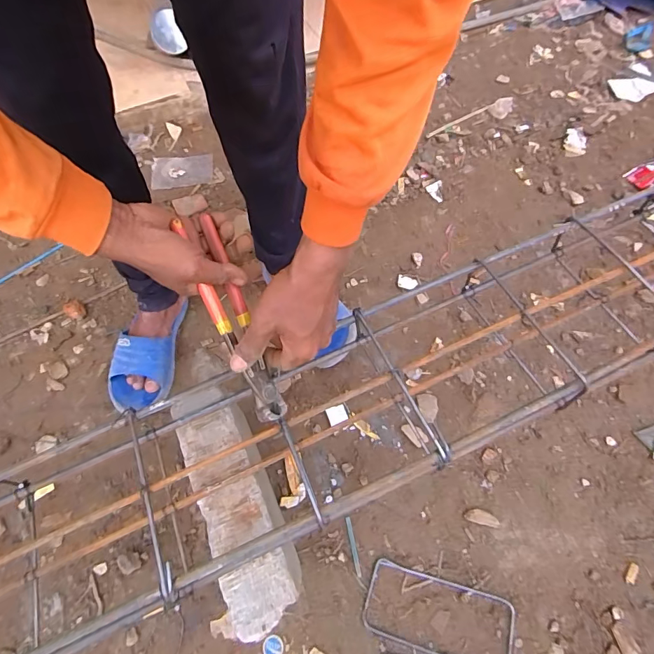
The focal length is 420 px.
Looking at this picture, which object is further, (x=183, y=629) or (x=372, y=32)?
(x=183, y=629)

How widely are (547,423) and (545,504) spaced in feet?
0.426

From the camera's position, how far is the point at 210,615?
1.991 ft

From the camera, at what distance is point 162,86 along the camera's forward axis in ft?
3.482

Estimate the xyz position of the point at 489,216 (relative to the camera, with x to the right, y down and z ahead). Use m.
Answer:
(0.351, -0.244, 0.925)

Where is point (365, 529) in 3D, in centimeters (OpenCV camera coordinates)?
(5.7, 31.0, 66.2)

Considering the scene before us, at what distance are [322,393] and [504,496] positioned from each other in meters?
0.330

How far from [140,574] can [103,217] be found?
1.801 feet

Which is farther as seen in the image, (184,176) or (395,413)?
(184,176)

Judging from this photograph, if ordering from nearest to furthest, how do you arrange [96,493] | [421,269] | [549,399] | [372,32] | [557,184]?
[372,32], [549,399], [96,493], [421,269], [557,184]

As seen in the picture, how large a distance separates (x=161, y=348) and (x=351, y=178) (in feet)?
1.796

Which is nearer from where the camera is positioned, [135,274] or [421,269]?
[135,274]

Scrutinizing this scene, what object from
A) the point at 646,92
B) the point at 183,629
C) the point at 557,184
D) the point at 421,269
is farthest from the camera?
the point at 646,92

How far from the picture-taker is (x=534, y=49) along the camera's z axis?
113.5 centimetres

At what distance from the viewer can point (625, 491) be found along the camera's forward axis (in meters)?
0.683

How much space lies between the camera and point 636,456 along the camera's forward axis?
70.2 cm

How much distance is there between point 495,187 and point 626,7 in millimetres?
785

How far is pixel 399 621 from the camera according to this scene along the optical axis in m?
0.605

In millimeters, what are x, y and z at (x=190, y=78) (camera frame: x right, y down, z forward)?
(-359, -651, 1048)

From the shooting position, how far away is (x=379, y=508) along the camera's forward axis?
26.63 inches

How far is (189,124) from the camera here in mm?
1042

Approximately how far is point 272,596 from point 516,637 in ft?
1.232

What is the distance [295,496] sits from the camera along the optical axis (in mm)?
674
